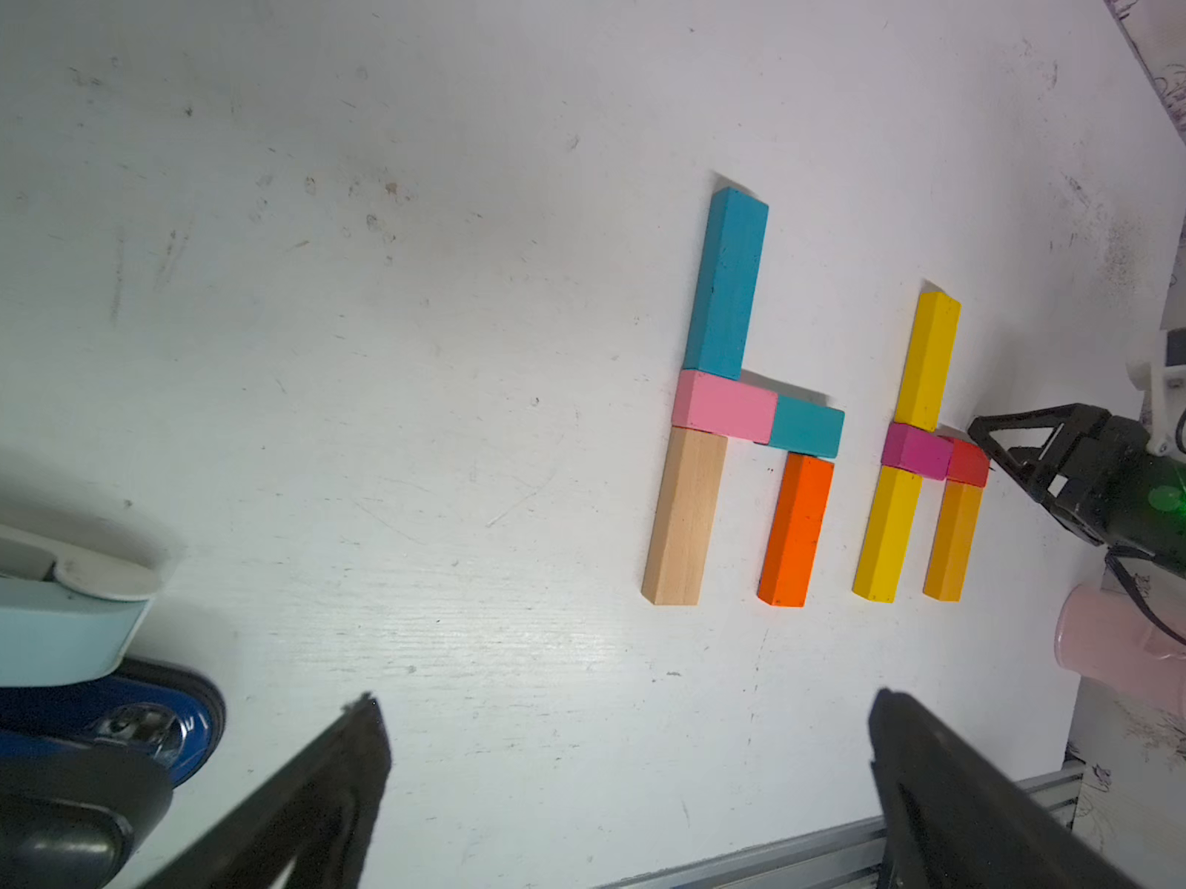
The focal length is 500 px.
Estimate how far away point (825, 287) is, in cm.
31.4
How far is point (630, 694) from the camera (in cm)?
27.8
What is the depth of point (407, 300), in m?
0.201
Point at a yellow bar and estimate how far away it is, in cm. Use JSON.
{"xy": [899, 486], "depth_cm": 35.6}
